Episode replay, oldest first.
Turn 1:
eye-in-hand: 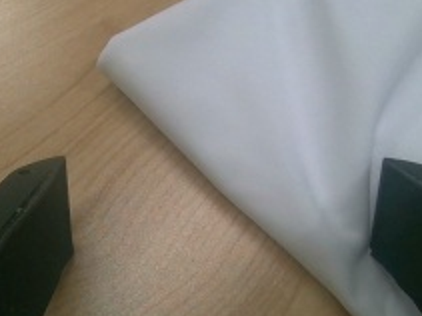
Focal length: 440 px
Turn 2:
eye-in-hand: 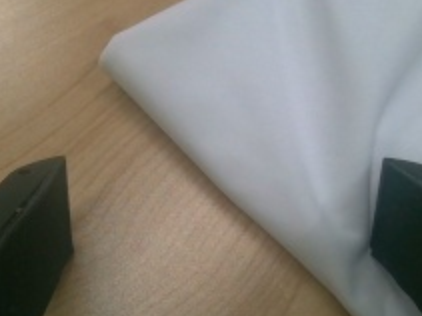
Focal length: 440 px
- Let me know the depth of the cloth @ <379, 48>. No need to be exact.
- 107 mm
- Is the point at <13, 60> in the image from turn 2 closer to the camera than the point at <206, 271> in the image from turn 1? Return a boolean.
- false
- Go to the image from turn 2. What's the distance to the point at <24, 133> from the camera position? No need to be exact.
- 116 mm
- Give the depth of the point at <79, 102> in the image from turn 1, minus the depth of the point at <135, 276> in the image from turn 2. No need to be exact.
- 23 mm
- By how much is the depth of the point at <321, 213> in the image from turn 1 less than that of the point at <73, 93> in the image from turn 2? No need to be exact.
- 35 mm
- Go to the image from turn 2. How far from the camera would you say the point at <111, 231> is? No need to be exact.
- 104 mm
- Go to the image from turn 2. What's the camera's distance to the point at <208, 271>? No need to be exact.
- 101 mm
